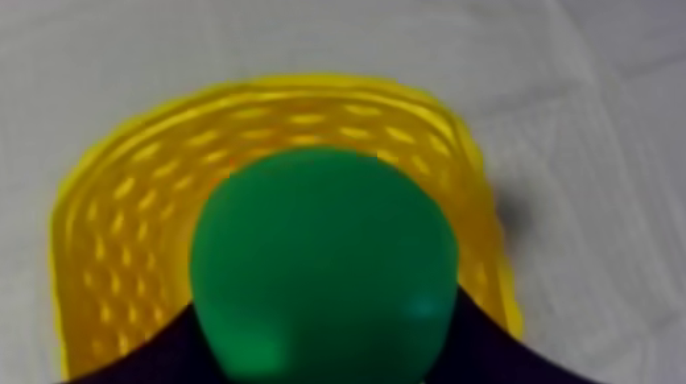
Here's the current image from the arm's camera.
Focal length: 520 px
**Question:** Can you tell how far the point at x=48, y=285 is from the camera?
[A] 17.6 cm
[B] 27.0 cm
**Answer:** B

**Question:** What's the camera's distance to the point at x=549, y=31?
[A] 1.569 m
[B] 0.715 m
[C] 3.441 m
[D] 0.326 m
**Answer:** D

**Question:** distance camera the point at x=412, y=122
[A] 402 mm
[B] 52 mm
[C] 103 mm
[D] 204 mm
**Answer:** D

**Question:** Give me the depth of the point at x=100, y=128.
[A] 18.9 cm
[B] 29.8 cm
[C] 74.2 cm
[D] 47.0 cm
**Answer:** B

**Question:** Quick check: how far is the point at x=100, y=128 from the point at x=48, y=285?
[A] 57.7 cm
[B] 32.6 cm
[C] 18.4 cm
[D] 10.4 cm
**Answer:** D

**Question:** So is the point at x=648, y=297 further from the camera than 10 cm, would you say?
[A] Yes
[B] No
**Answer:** A

